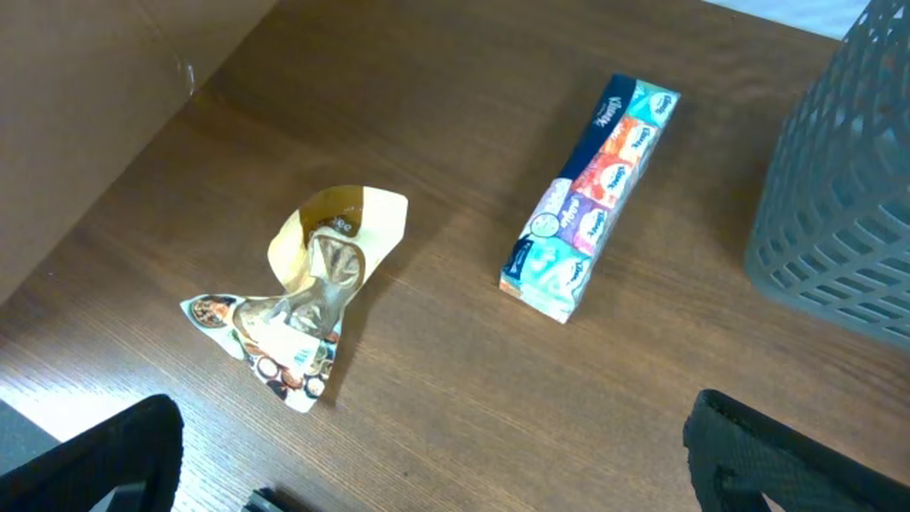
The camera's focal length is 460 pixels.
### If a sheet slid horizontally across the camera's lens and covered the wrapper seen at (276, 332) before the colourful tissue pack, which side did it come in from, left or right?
Left.

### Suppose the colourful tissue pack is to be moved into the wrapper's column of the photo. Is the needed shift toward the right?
No.

